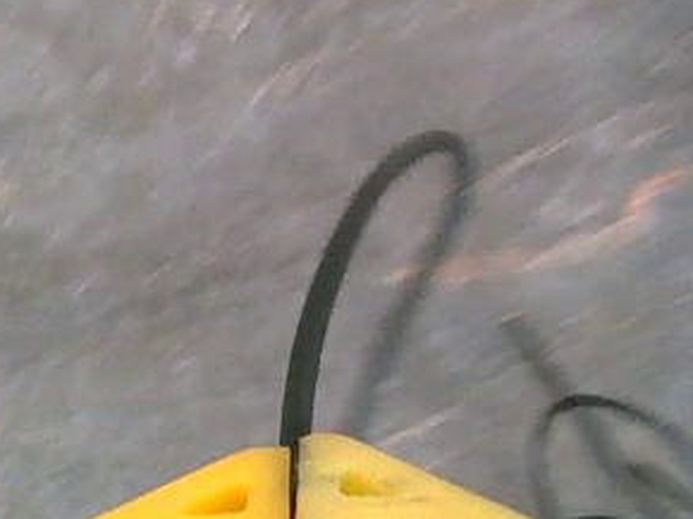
### What's the depth to the spot at (252, 367) in centimeters? Format: JSON
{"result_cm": 30.8}

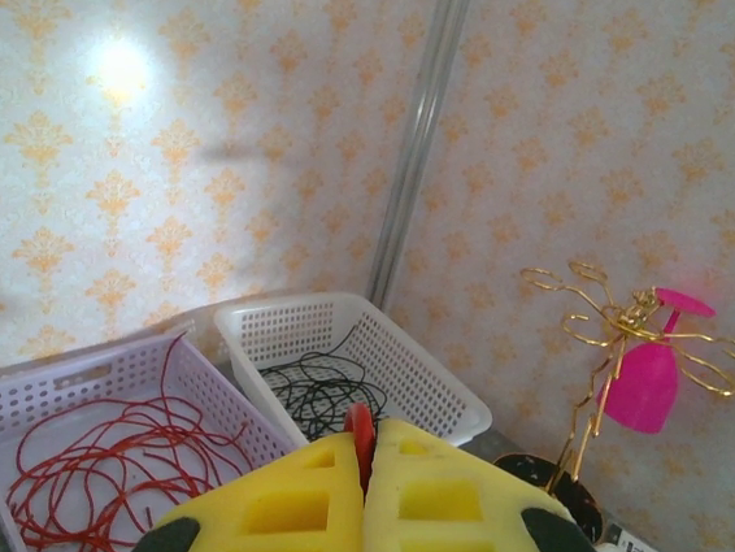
### What's the depth to the spot at (318, 204) in centimeters? Format: JSON
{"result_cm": 80.8}

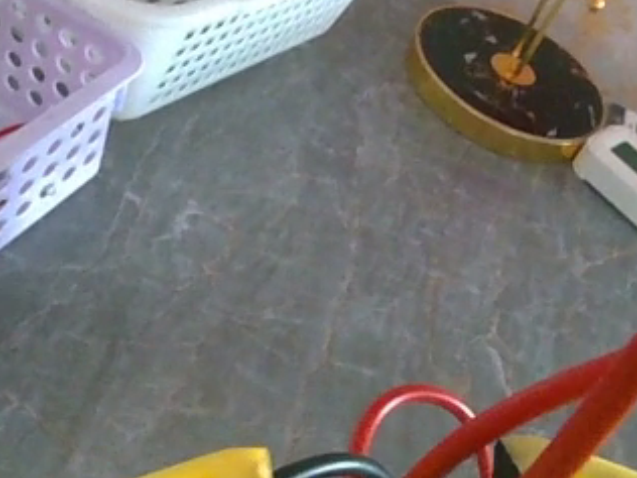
### What's the depth to the spot at (95, 392) in centimeters? Format: JSON
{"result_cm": 34.2}

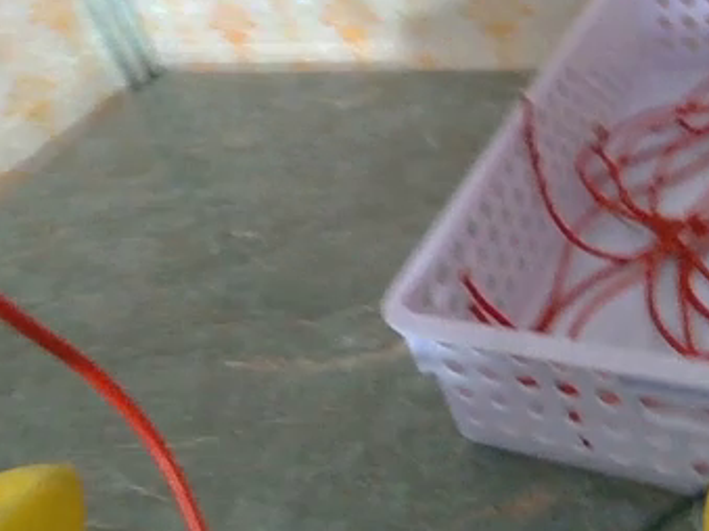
### What's the depth to the spot at (356, 164) in centimeters? Format: JSON
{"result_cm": 56.2}

